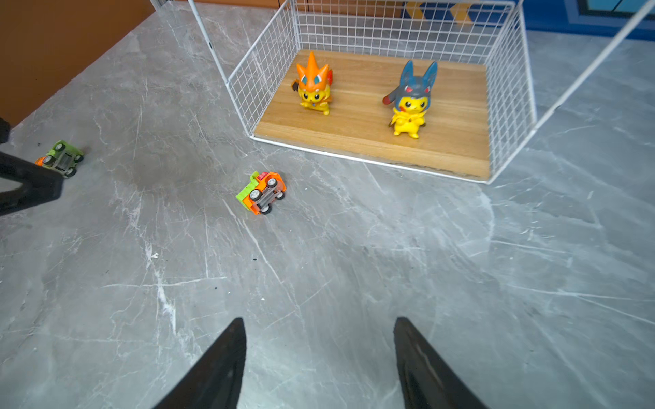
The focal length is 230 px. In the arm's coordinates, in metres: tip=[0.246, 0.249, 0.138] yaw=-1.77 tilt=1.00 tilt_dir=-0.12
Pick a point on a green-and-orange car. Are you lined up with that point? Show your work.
Green-and-orange car: at (264, 189)
Where the gripper would land if lowered straight down: (335, 334)
Gap right in the image ≈ -0.070 m
Gap up in the image ≈ 0.130 m
Image right, in the arm's axes = (cos(yaw), sin(yaw)) = (cos(-1.77), sin(-1.77)) = (-0.198, -0.980)
Image up, in the arm's axes = (-sin(yaw), cos(yaw)) = (0.980, -0.198)
Move = gap right * image right + gap up * image up = -0.070 * (-0.198, -0.980) + 0.130 * (0.980, -0.198) = (0.141, 0.043) m
New position = tip + move = (0.246, 0.249) + (0.141, 0.043) = (0.387, 0.292) m
Distance to move = sqrt(0.141^2 + 0.043^2) = 0.147 m
Lined up (within 0.02 m)? 0.147 >= 0.02, so no
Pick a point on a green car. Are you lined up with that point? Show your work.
Green car: at (64, 155)
Where the gripper would land if lowered straight down: (335, 334)
Gap right in the image ≈ -0.368 m
Gap up in the image ≈ 0.208 m
Image right, in the arm's axes = (cos(yaw), sin(yaw)) = (cos(-1.77), sin(-1.77)) = (-0.198, -0.980)
Image up, in the arm's axes = (-sin(yaw), cos(yaw)) = (0.980, -0.198)
Move = gap right * image right + gap up * image up = -0.368 * (-0.198, -0.980) + 0.208 * (0.980, -0.198) = (0.277, 0.319) m
New position = tip + move = (0.246, 0.249) + (0.277, 0.319) = (0.523, 0.568) m
Distance to move = sqrt(0.277^2 + 0.319^2) = 0.422 m
Lined up (within 0.02 m)? 0.422 >= 0.02, so no
